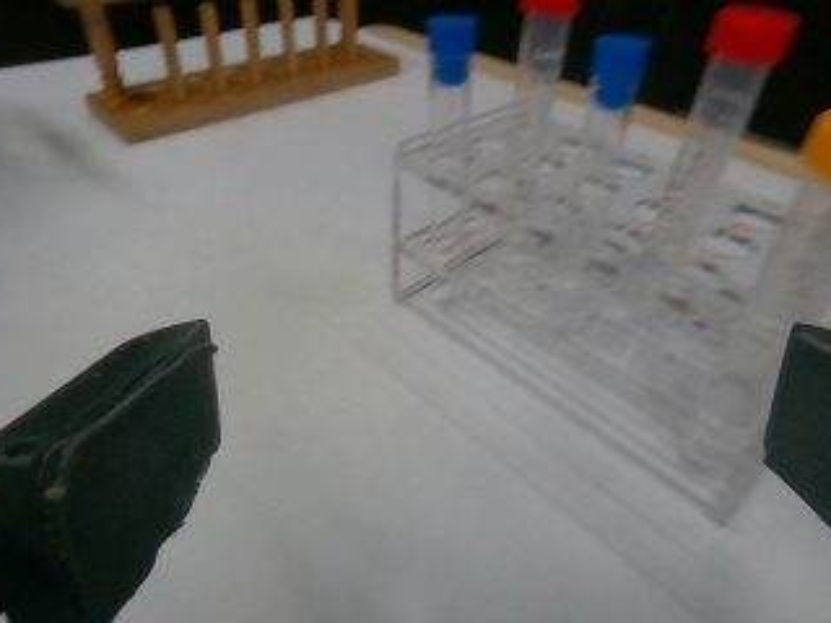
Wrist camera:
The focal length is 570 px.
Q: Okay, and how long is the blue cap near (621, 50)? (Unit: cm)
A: Roughly 2.1 cm.
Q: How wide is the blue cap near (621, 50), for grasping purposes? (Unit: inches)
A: Roughly 0.6 in.
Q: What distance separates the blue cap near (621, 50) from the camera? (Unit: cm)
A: Roughly 17.0 cm.
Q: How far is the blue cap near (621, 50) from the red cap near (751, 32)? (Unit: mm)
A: Roughly 35 mm.
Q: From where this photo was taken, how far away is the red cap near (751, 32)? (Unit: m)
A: Roughly 0.159 m.
